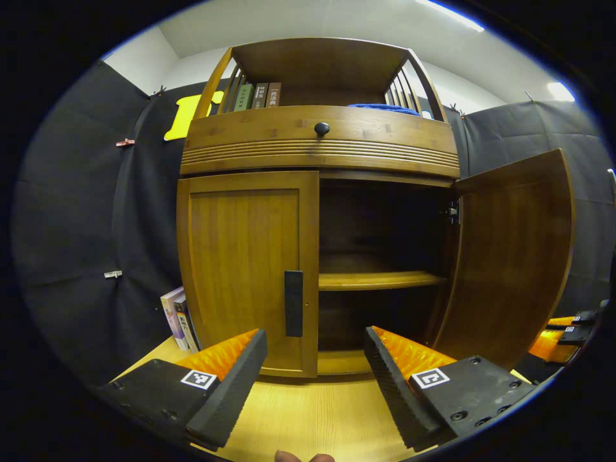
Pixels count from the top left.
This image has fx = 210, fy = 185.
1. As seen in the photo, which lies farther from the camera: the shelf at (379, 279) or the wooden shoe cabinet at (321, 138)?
The shelf.
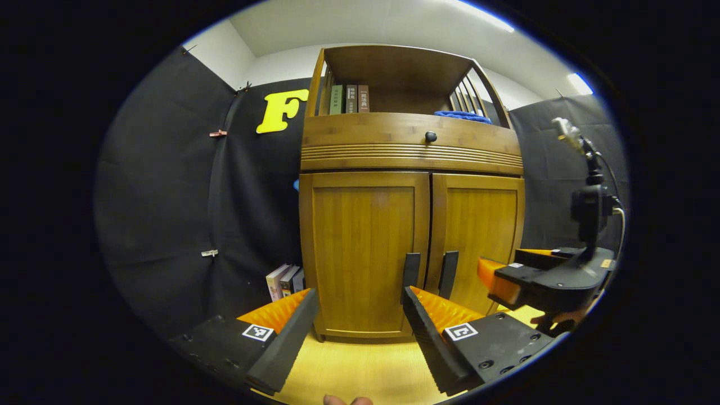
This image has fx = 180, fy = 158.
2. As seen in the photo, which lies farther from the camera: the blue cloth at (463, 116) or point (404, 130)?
The blue cloth at (463, 116).
